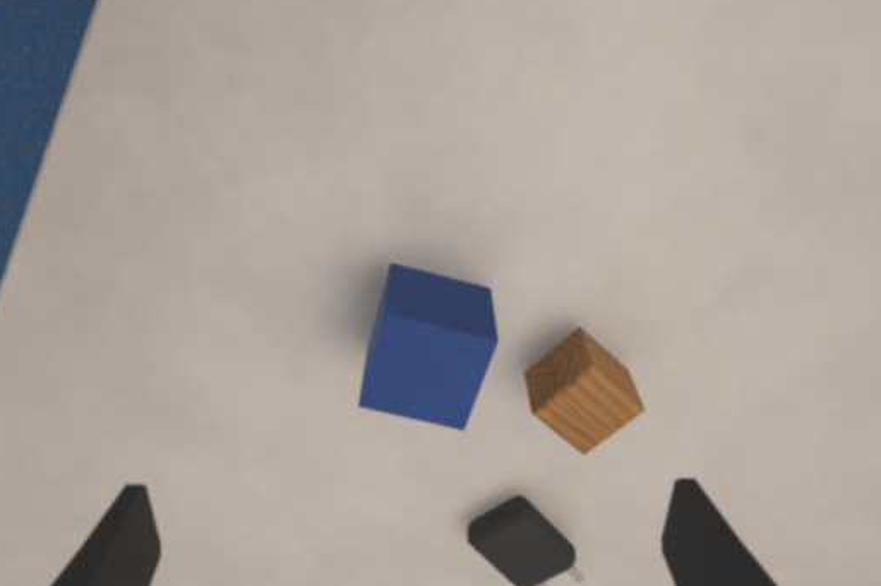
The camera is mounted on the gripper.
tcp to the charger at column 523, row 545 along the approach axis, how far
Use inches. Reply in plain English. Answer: In the pointing direction, the distance still to close between the jaws and the charger at column 523, row 545 is 6.1 in.
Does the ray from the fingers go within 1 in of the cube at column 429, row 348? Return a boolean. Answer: False
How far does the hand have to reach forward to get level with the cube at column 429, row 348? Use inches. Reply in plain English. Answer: The forward offset of the cube at column 429, row 348 from the gripper's fingertips along the approach axis is 5.1 in.
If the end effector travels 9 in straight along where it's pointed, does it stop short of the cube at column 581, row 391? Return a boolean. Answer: False
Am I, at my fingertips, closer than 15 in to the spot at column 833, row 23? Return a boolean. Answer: True
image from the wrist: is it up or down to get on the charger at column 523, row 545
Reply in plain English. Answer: For pointing at the charger at column 523, row 545, the required shift in the wrist image is down.
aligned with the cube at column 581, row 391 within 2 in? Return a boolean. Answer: False
